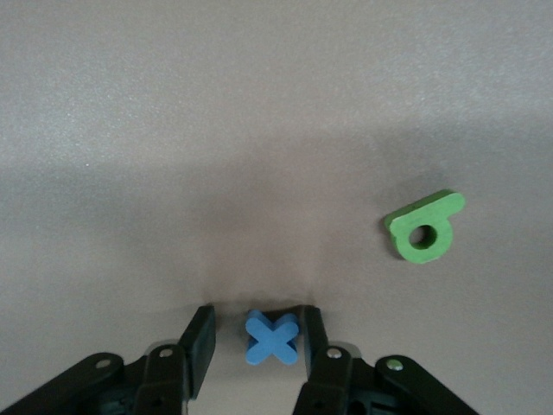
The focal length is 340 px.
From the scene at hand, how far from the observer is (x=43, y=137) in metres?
0.14

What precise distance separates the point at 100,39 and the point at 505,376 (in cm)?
23.7

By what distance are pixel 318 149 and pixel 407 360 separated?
8.5 centimetres

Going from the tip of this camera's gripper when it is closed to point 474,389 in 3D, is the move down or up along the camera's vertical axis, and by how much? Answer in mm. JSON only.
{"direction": "down", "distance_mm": 25}

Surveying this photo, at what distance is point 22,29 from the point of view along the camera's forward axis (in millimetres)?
134

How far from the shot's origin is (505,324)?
6.12 inches

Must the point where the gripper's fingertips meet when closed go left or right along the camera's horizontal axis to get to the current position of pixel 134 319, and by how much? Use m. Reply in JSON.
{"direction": "left", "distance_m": 0.059}

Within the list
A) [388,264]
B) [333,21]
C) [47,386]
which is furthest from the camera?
[388,264]

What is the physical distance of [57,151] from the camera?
144 millimetres

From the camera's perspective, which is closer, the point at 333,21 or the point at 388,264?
the point at 333,21

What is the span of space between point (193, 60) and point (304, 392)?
0.413 ft

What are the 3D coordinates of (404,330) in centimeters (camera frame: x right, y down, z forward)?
(5.9, 5.6, 15.8)

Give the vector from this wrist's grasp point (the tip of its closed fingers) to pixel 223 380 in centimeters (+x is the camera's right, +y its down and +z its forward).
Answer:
(-1.8, 2.2, 0.2)

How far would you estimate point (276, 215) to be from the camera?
147 mm

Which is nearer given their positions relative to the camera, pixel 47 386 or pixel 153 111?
pixel 47 386

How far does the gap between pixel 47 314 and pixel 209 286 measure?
0.267 feet

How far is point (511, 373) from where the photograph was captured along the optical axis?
0.528 ft

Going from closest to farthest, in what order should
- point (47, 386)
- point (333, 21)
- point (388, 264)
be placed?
point (47, 386), point (333, 21), point (388, 264)

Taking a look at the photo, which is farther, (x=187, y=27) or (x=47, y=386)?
(x=187, y=27)

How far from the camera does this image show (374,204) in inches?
5.71

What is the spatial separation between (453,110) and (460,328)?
0.327ft

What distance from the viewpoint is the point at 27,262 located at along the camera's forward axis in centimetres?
15.5

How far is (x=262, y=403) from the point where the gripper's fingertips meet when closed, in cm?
3.5

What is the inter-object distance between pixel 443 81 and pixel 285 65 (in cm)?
6.4

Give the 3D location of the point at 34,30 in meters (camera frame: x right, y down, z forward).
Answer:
(-0.099, -0.073, 0.134)

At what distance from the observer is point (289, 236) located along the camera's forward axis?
0.489ft

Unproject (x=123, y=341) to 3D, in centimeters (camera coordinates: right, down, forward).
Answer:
(-7.6, 6.4, 16.3)
